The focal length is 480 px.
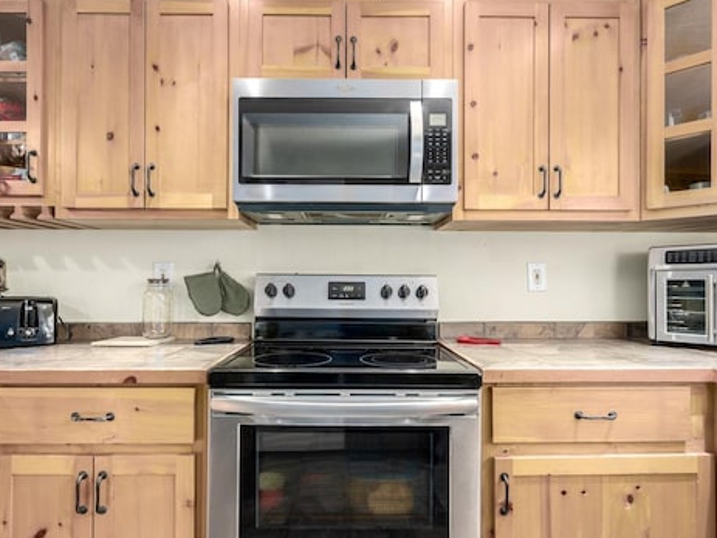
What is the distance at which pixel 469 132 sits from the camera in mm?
1735

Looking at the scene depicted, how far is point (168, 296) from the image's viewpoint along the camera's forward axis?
78.5 inches

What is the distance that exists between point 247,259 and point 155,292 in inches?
15.8

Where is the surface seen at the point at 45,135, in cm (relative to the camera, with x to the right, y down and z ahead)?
(-111, -47, 169)

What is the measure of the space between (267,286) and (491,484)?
3.51 feet

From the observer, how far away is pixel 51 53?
67.2 inches

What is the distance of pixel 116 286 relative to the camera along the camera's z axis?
2009 mm

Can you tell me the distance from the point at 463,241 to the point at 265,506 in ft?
4.25

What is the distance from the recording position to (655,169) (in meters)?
1.72

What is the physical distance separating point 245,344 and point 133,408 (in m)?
0.55

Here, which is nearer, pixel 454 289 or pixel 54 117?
pixel 54 117

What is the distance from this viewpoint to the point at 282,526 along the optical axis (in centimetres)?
132

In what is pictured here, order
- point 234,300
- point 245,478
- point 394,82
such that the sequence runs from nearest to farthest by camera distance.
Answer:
1. point 245,478
2. point 394,82
3. point 234,300

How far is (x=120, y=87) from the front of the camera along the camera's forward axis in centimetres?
170

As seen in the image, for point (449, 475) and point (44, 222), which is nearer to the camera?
point (449, 475)

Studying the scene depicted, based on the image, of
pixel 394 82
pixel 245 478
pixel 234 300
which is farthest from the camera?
pixel 234 300

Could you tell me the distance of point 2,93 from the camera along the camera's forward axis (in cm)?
172

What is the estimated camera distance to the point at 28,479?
1.30m

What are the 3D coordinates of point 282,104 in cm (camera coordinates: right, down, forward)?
(-26, -56, 165)

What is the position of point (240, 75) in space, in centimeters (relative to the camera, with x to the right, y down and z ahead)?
(-42, -68, 171)

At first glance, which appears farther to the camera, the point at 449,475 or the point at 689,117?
the point at 689,117

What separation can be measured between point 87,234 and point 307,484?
1428 millimetres

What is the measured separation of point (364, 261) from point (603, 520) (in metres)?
1.21
